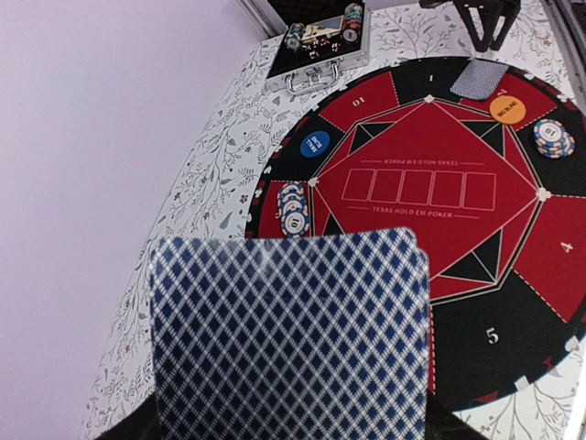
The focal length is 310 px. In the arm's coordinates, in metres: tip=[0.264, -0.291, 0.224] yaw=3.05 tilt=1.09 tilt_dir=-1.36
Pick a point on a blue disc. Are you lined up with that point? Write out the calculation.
Blue disc: pixel (314, 146)
Where the gripper would land, going straight down: (292, 374)
Error right in the picture ~ -0.081 m, ignoring height (the point only appears right of the landing spot because of the viewpoint)
Error up in the picture ~ 0.323 m
Picture right, in the arm's axes = (cos(yaw), sin(yaw)) = (cos(3.05), sin(3.05)) = (-0.996, 0.091)
Picture up, in the arm's axes = (-sin(yaw), cos(yaw)) = (-0.091, -0.996)
Move = error right * picture right + error up * picture up = -0.081 * (-0.996, 0.091) + 0.323 * (-0.091, -0.996) = (0.051, -0.329) m
New position = tip + move = (0.264, -0.291) + (0.051, -0.329) = (0.315, -0.620) m
Length of the move = sqrt(0.051**2 + (-0.329)**2) = 0.333 m
Lined up (within 0.02 m)? 0.333 >= 0.02, so no
